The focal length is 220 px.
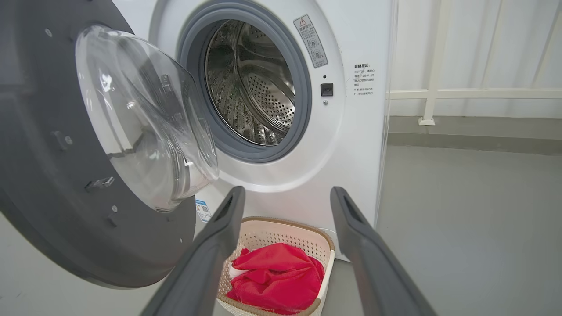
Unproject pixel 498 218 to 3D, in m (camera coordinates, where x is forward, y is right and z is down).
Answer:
(0.670, 0.719, 0.137)

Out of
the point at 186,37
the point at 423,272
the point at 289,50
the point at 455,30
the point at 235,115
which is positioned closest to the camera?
the point at 289,50

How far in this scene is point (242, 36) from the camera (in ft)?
2.579

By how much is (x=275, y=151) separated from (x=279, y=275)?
293 millimetres

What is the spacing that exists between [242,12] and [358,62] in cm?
23.1

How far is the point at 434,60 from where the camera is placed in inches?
40.35

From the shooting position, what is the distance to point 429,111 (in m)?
1.152

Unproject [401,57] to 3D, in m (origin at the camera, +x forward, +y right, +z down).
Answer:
(1.121, 0.657, -0.644)

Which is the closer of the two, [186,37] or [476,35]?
[186,37]

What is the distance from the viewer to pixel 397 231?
2.293 ft

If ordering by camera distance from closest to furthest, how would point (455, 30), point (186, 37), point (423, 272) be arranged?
point (186, 37) < point (423, 272) < point (455, 30)

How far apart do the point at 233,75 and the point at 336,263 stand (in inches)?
31.06

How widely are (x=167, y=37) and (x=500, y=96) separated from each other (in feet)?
4.695

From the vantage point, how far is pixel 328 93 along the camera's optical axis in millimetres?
399

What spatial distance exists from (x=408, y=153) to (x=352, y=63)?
93.9 centimetres

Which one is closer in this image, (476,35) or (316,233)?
(316,233)

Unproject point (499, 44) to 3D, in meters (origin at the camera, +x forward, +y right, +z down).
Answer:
(0.929, 1.035, -0.626)

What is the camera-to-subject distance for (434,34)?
100.6cm

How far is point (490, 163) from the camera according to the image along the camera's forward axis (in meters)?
0.924

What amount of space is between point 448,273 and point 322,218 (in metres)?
0.370

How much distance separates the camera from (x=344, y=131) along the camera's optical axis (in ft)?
1.330

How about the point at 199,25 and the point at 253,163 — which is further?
the point at 253,163

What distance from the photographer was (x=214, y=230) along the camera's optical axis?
3.22 inches
